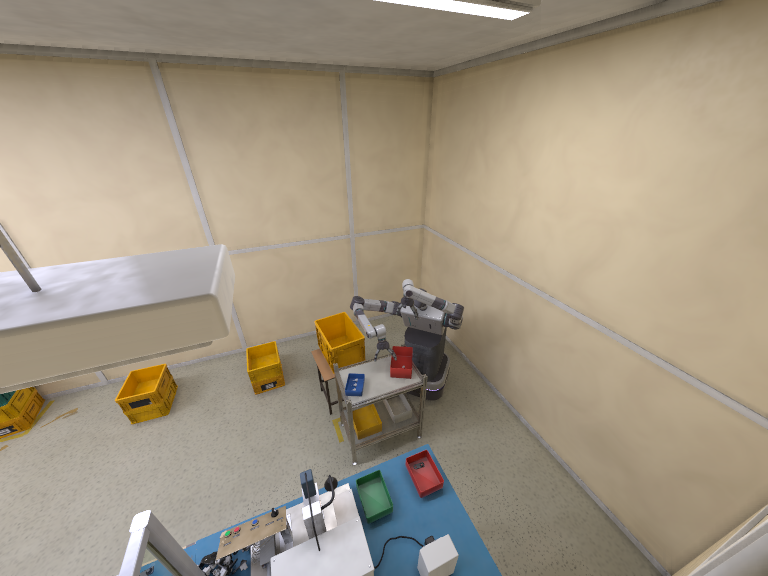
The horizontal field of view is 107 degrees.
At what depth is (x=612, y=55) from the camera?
4.681 feet

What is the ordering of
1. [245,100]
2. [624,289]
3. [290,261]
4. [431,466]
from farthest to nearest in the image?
1. [290,261]
2. [245,100]
3. [624,289]
4. [431,466]

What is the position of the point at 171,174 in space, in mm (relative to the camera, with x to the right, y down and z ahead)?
(-1758, -939, 2361)

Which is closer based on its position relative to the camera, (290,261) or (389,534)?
(389,534)

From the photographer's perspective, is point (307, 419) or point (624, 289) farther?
point (307, 419)

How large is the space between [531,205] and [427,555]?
2.04m

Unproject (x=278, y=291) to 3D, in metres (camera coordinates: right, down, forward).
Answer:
(-1.178, 0.039, 3.187)

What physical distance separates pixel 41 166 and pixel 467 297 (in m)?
3.59

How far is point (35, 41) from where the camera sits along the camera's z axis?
5.646 ft

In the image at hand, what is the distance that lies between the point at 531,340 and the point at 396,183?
6.769 feet

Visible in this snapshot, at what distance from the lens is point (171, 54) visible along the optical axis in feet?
6.70

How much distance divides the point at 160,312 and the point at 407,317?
215.7 centimetres

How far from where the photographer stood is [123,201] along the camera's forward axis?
2.33 metres

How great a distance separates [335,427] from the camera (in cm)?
250.1

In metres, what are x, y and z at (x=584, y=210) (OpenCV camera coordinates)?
(1.192, -0.461, 1.697)

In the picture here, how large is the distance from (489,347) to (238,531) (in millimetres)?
2357

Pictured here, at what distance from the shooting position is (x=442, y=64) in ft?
8.05

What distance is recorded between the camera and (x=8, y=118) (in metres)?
1.90

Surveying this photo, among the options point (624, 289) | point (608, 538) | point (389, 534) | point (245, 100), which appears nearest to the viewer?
point (389, 534)

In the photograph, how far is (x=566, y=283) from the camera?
1.90 m

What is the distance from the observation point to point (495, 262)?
2.48m

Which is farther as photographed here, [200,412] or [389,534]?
[200,412]

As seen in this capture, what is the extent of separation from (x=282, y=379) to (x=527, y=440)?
229.6cm
